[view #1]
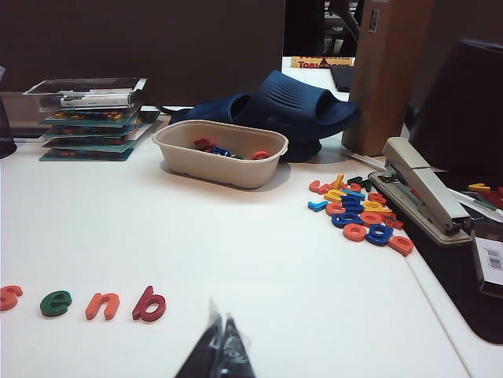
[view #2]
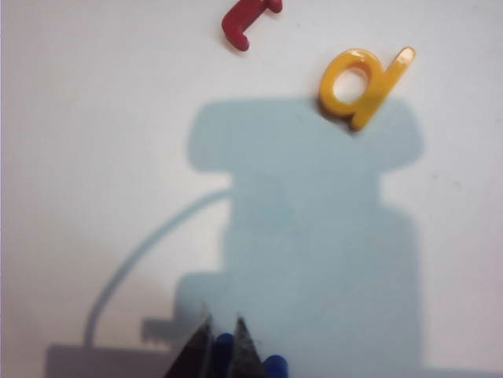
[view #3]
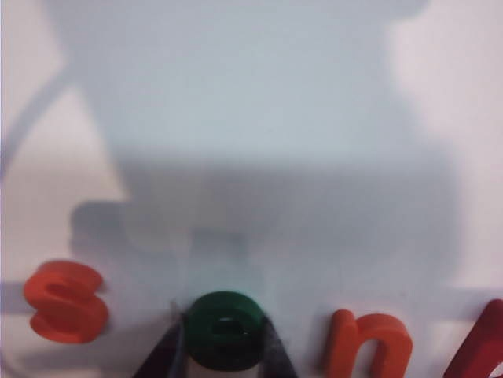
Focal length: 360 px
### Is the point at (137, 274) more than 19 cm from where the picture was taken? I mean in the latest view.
no

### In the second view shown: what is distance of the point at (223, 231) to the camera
I'd say 13.2 cm.

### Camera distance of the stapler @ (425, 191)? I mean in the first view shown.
The camera is 39.7 cm from the stapler @ (425, 191).

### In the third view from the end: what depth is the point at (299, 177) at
I'd estimate 50.5 cm.

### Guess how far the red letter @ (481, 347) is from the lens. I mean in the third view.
10.1 cm.

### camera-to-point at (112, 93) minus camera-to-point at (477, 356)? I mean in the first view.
The point at (112, 93) is 34.3 cm farther back.

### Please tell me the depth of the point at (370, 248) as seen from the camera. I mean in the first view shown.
36.7 cm or so.

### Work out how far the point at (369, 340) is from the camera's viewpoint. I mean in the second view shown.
The camera is 12.5 cm from the point at (369, 340).

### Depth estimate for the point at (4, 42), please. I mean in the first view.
I'd estimate 64.9 cm.

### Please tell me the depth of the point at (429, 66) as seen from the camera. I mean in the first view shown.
65.0 cm, roughly.

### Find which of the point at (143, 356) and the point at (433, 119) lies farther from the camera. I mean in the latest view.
The point at (143, 356), I'd say.

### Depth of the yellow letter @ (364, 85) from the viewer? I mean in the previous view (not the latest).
The yellow letter @ (364, 85) sits about 12.7 cm away.

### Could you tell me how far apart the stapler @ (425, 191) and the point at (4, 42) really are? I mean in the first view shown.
Best guess: 74.3 cm.

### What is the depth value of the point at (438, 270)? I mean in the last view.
Approximately 9.7 cm.

